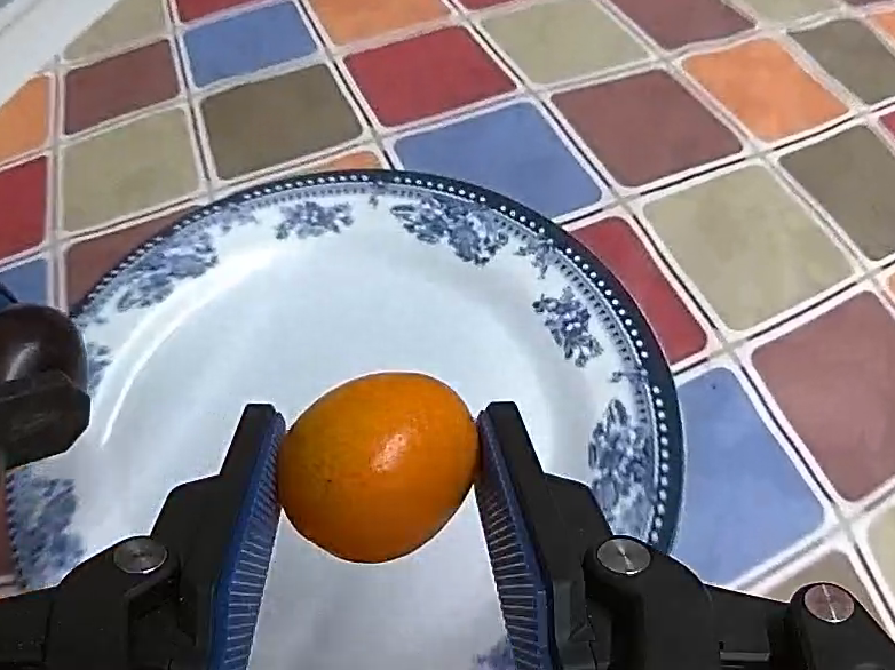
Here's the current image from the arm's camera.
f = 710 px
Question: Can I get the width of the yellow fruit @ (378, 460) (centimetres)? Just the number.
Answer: 3.4

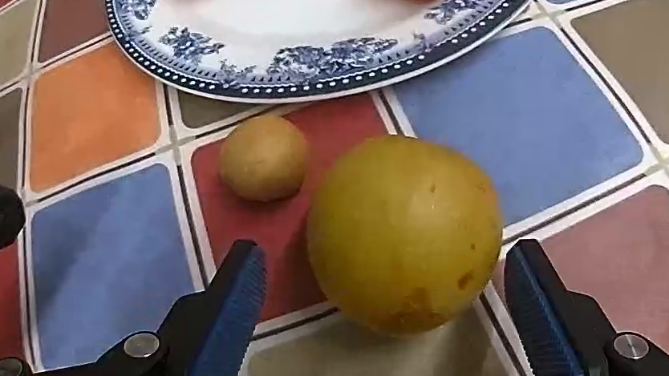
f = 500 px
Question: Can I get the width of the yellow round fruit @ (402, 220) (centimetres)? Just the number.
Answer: 4.5

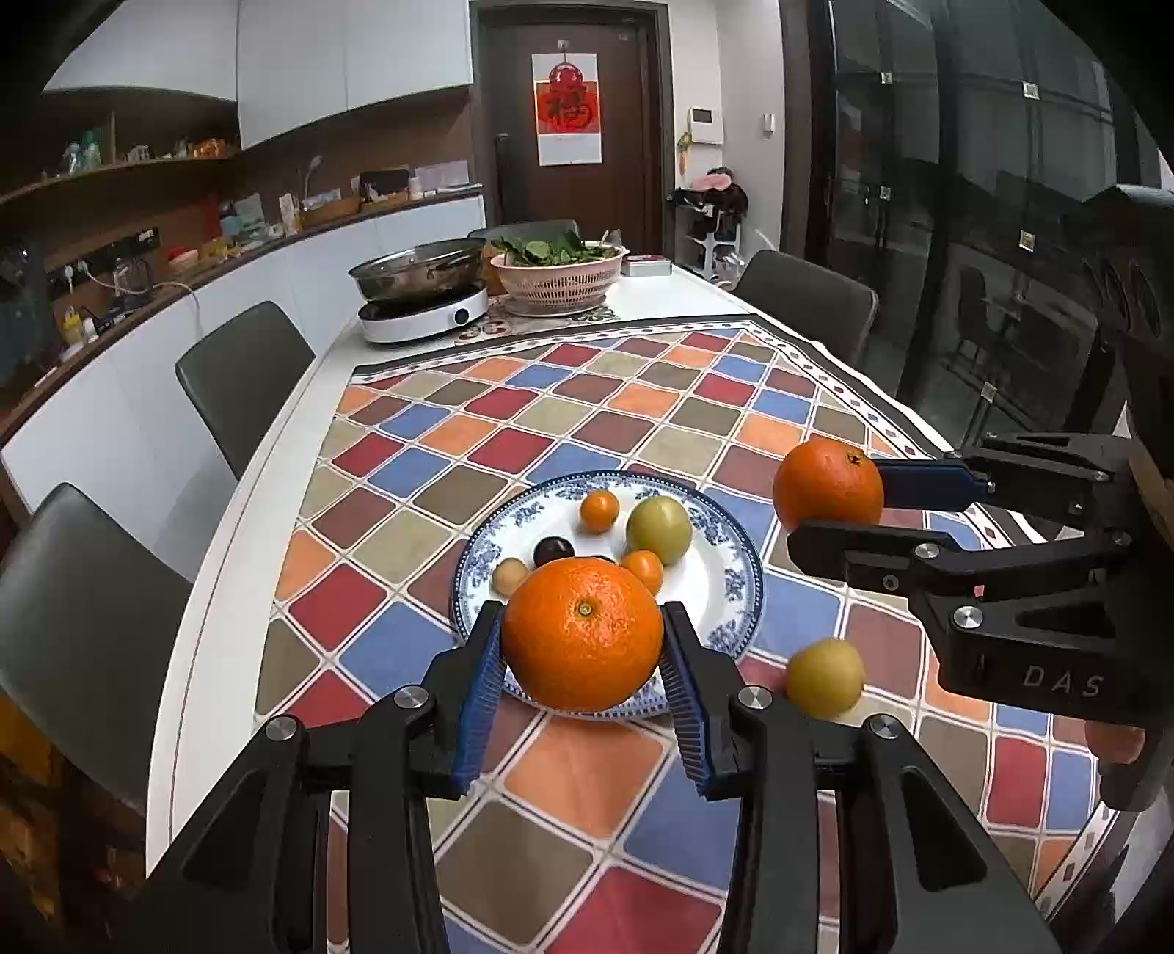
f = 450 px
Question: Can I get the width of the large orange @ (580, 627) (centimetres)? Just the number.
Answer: 3.7

